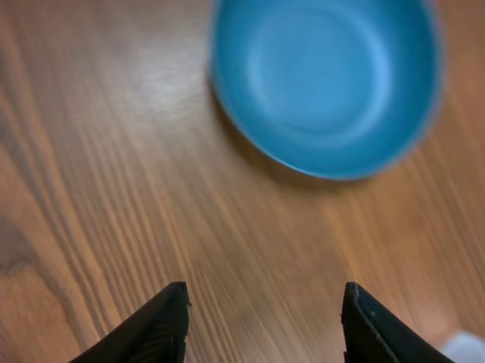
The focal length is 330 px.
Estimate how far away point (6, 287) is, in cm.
24.6
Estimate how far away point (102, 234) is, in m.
0.26
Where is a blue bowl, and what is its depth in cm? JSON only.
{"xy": [325, 65], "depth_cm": 30.8}
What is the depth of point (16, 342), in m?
0.25
